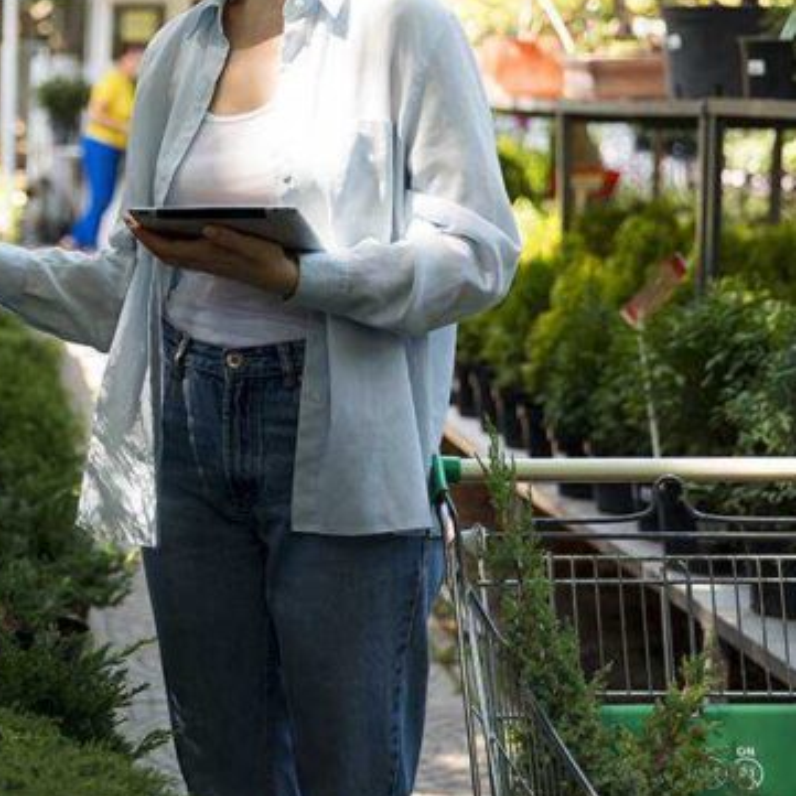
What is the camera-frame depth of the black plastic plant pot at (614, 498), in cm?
604.7
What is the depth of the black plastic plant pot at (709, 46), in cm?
694.9
